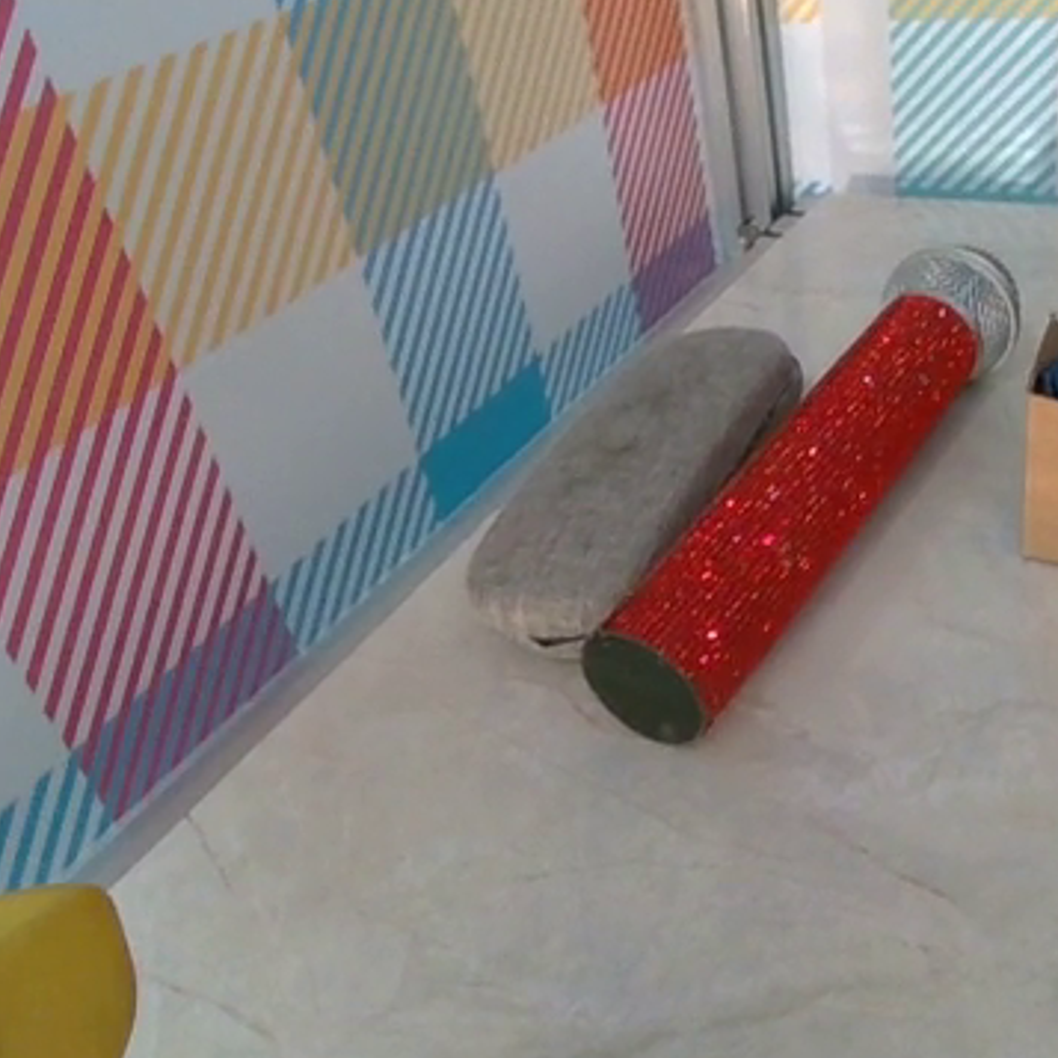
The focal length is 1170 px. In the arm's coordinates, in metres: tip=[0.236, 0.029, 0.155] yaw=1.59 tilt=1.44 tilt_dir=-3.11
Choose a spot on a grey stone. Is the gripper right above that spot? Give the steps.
Grey stone: pixel (632, 484)
Where the gripper would land: below the picture
Offset right in the picture ≈ -0.031 m
Offset up in the picture ≈ 0.238 m
Picture right, in the arm's axes = (cos(yaw), sin(yaw)) = (cos(1.59), sin(1.59)) = (-0.019, 1.000)
Picture up, in the arm's axes = (-sin(yaw), cos(yaw)) = (-1.000, -0.019)
Move = offset right × picture right + offset up × picture up = -0.031 × (-0.019, 1.000) + 0.238 × (-1.000, -0.019) = (-0.237, -0.036) m
Target = tip + move = (0.236, 0.029) + (-0.237, -0.036) = (-0.001, -0.007) m
Distance to move = √((-0.237)² + (-0.036)²) = 0.240 m
Lined up (within 0.02 m)? 0.240 ≥ 0.02, so no
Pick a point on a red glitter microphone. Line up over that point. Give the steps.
Red glitter microphone: pixel (792, 520)
Where the gripper would land: below the picture
Offset right in the picture ≈ 0.014 m
Offset up in the picture ≈ 0.214 m
Picture right, in the arm's axes = (cos(yaw), sin(yaw)) = (cos(1.59), sin(1.59)) = (-0.019, 1.000)
Picture up, in the arm's axes = (-sin(yaw), cos(yaw)) = (-1.000, -0.019)
Move = offset right × picture right + offset up × picture up = 0.014 × (-0.019, 1.000) + 0.214 × (-1.000, -0.019) = (-0.214, 0.010) m
Target = tip + move = (0.236, 0.029) + (-0.214, 0.010) = (0.022, 0.039) m
Distance to move = √((-0.214)² + 0.010²) = 0.214 m
Lined up already (within 0.02 m)? 0.214 ≥ 0.02, so no
